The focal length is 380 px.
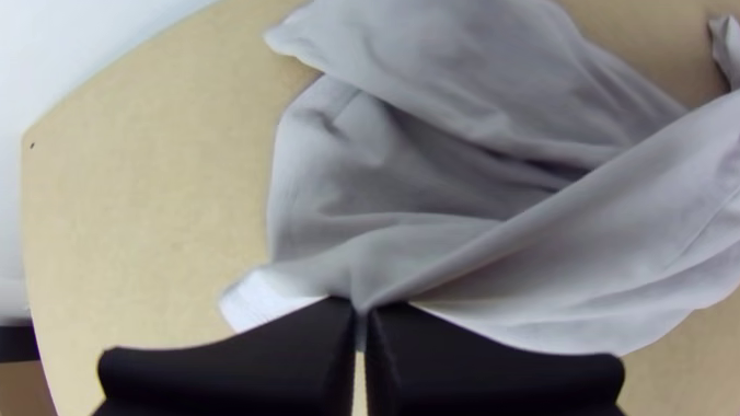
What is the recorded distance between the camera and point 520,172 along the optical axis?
0.698 feet

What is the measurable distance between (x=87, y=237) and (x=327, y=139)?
0.210 meters

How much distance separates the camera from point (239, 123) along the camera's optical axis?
0.811ft

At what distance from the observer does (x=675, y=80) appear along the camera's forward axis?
0.227 metres

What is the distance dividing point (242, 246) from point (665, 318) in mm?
279

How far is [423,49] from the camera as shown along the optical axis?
23.6cm

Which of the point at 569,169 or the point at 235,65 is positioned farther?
the point at 235,65

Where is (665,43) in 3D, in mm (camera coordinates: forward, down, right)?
(236, -144, 265)

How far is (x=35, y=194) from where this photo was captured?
25.5cm

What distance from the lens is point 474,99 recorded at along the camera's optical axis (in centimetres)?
22.4

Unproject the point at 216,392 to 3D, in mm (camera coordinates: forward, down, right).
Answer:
(37, 21, -17)

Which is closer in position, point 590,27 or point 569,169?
point 569,169

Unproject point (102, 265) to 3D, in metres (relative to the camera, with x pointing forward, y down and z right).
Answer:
(0.233, 0.045, -0.202)

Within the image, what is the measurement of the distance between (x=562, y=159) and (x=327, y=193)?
14.4 centimetres

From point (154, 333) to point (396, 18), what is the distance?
27.8cm

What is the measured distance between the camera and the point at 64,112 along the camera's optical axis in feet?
0.892

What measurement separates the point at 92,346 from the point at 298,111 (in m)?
0.240

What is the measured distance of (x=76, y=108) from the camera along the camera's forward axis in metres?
0.270

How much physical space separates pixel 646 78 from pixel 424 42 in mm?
185

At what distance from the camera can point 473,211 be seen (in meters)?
0.210
